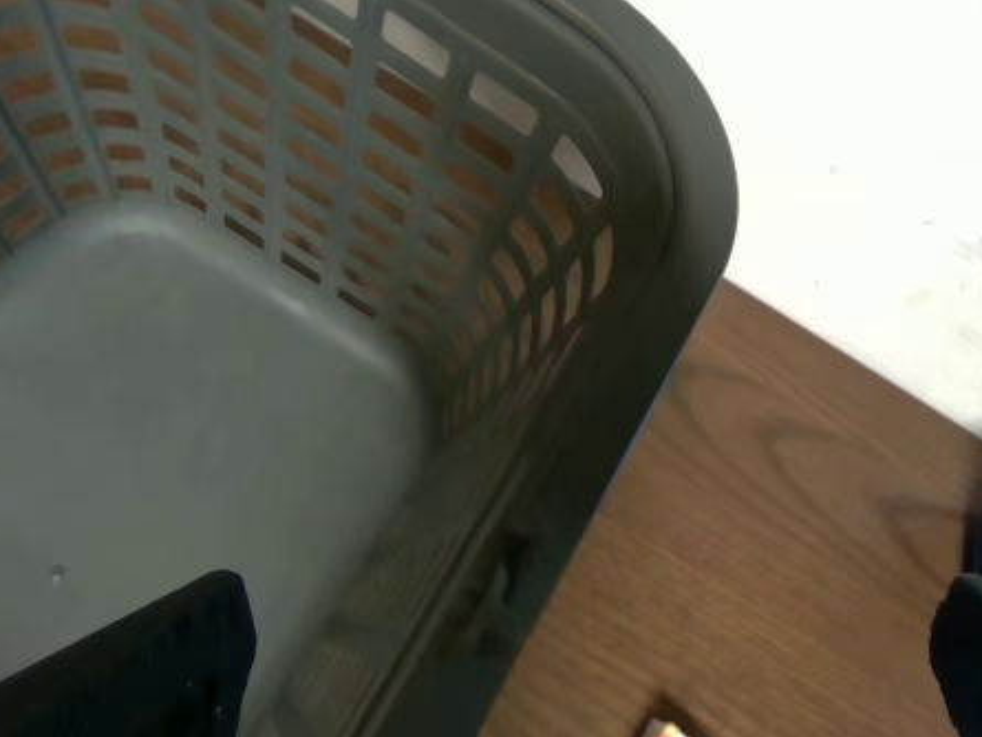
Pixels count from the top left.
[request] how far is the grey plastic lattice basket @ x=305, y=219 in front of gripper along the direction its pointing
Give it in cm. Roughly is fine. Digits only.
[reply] 28
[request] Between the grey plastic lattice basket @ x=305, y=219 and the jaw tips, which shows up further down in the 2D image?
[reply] the jaw tips
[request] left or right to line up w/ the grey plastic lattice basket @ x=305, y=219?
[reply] left
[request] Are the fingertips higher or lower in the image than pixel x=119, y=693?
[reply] higher
